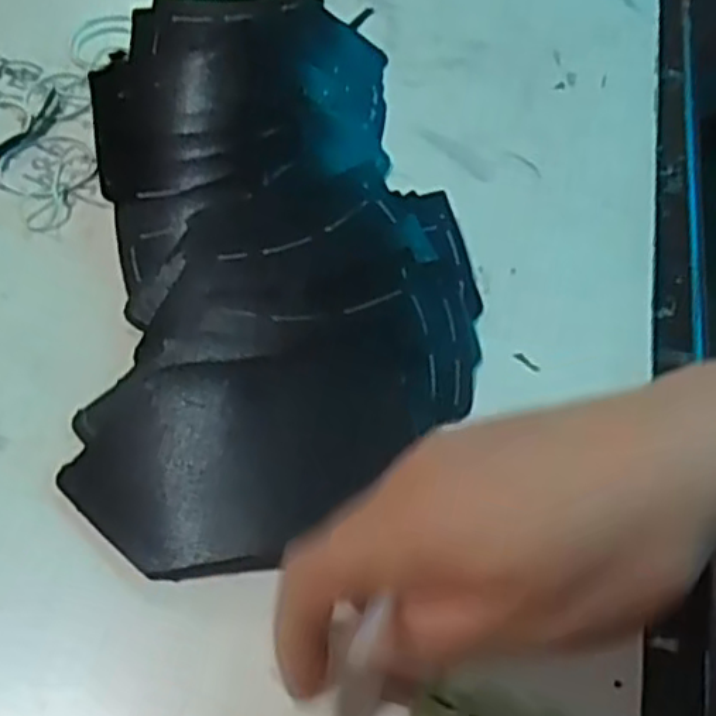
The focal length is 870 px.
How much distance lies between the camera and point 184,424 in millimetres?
332

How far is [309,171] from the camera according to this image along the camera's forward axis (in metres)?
0.402

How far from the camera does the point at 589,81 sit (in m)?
0.482

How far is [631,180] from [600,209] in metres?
0.027

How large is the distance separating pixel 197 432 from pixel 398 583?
4.94 inches

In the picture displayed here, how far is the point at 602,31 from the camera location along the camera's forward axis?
0.511 m

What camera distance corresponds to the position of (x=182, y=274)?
0.371m

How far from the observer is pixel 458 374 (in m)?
0.361

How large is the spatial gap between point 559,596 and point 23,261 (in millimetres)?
300

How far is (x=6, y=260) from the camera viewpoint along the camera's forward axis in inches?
16.01

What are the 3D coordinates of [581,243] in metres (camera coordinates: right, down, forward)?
(0.106, -0.054, 0.418)

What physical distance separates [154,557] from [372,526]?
109 millimetres

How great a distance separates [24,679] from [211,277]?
0.561 ft

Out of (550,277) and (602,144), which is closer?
(550,277)

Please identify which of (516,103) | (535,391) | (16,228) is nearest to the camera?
(535,391)

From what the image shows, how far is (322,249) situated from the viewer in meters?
0.376

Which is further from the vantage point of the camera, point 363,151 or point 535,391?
point 363,151

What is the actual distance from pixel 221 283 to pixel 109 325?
56mm

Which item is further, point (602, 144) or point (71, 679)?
point (602, 144)

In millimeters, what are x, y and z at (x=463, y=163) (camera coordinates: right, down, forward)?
(54, -100, 449)

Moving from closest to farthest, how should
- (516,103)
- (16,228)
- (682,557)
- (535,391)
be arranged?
(682,557) < (535,391) < (16,228) < (516,103)

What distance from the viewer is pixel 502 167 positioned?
0.447 m

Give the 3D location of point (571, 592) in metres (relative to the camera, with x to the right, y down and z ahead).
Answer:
(0.053, 0.059, 0.217)
